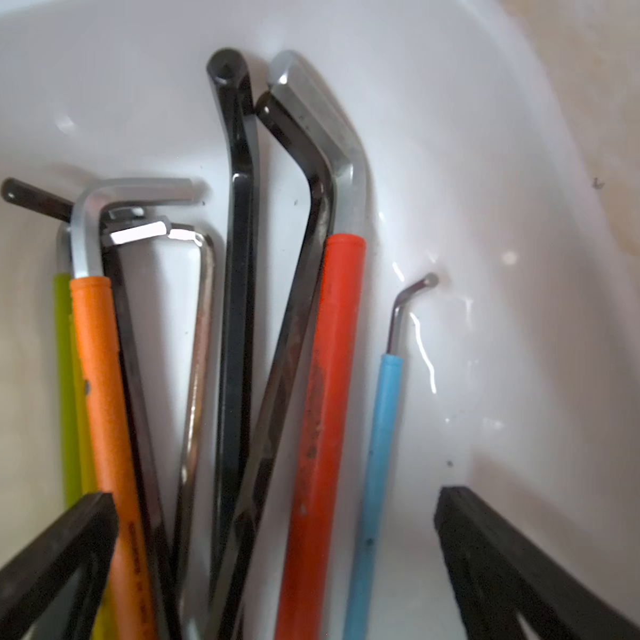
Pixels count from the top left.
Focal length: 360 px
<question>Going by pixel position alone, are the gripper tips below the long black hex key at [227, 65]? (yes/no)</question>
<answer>Yes.</answer>
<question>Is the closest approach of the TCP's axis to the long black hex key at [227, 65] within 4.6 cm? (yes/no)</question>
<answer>No.</answer>
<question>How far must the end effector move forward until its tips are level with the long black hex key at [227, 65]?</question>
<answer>6.7 cm.</answer>
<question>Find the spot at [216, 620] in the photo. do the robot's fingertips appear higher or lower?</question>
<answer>Higher.</answer>
